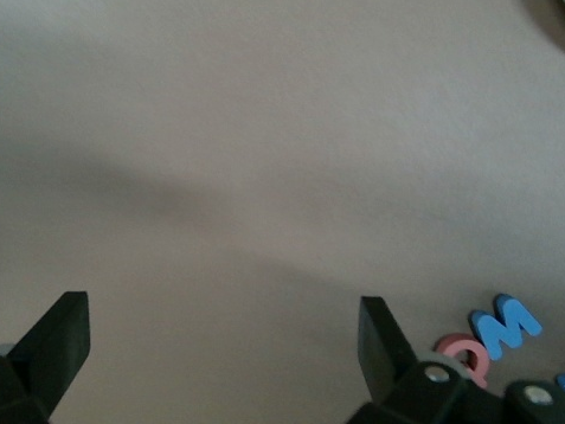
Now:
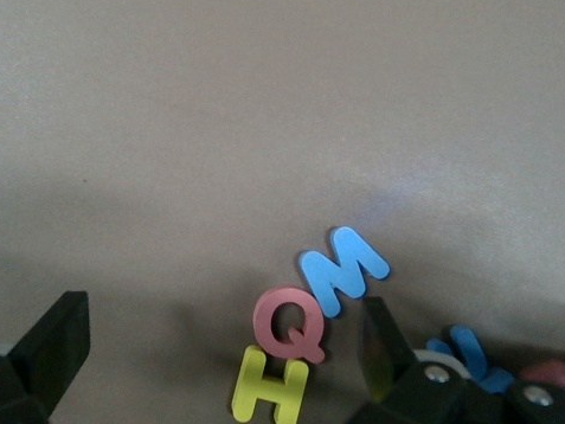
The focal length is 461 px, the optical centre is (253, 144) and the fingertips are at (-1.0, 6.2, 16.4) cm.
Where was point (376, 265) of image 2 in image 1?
[532, 326]
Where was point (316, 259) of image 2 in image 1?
[488, 321]
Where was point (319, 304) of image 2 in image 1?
[487, 351]
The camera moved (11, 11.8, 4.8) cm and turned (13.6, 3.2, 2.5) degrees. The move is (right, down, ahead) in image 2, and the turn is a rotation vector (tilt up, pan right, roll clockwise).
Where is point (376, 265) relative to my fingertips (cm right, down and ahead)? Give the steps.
In image 1: (532, 326)
Lens distortion: small
Corrected for the turn = (532, 326) rotated by (-13.6, -3.2, -2.5) degrees = (542, 445)
Disparity in y = 445 − 265 = 180 px
Pixels from centre = 445 − 144 = 301 px
Depth = (focal length × move down − pixels from centre × move ahead) ÷ disparity = (461 × 11.8 − 301 × 4.8) ÷ 180 = (5439.8 − 1444.8) ÷ 180 = 3995 ÷ 180 = 22.2 cm
Right of the camera = (x − centre x) × depth ÷ focal length = (376 − 253) × 22.2 ÷ 461 = 5.9 cm
Down from the camera = (y − centre y) × depth ÷ focal length = (265 − 144) × 22.2 ÷ 461 = 5.8 cm
From the fingertips = (right, down, depth) − fingertips = (5.9, 5.8, 22.2) − (-1.0, 6.2, 16.4) = (6.9, -0.4, 5.8) cm
Would closing now pinch that exact spot? no
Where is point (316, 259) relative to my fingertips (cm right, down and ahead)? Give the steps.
In image 1: (488, 321)
Lens distortion: small
Corrected for the turn = (488, 321) rotated by (-13.6, -3.2, -2.5) degrees = (494, 443)
Disparity in y = 443 − 259 = 184 px
Pixels from centre = 443 − 144 = 299 px
Depth = (focal length × move down − pixels from centre × move ahead) ÷ disparity = (461 × 11.8 − 299 × 4.8) ÷ 184 = (5439.8 − 1435.2) ÷ 184 = 4004.6 ÷ 184 = 21.8 cm
Right of the camera = (x − centre x) × depth ÷ focal length = (316 − 253) × 21.8 ÷ 461 = 3.0 cm
Down from the camera = (y − centre y) × depth ÷ focal length = (259 − 144) × 21.8 ÷ 461 = 5.4 cm
From the fingertips = (right, down, depth) − fingertips = (3.0, 5.4, 21.8) − (-1.0, 6.2, 16.4) = (4.0, -0.8, 5.4) cm
Would closing now pinch that exact spot? no
